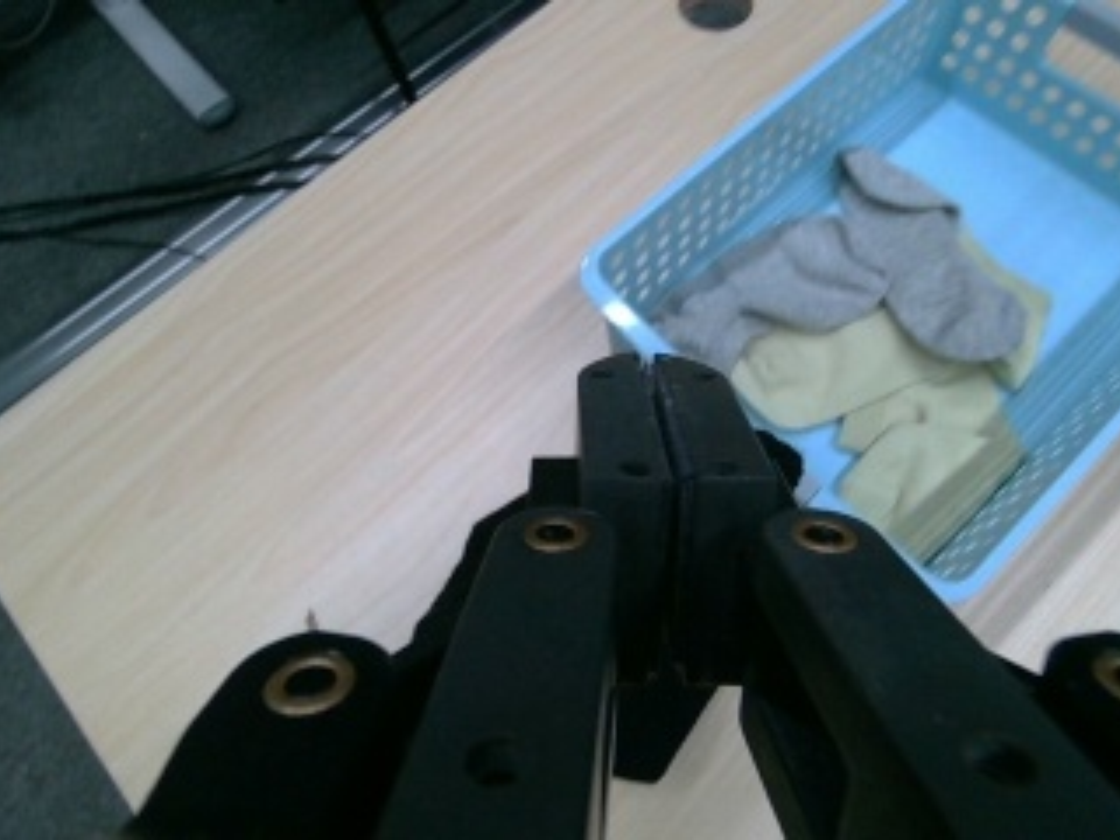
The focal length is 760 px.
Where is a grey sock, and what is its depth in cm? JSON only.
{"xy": [953, 306], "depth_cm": 38.7}
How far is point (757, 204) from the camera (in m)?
0.43
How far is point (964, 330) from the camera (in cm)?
37.0
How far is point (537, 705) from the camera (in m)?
0.06
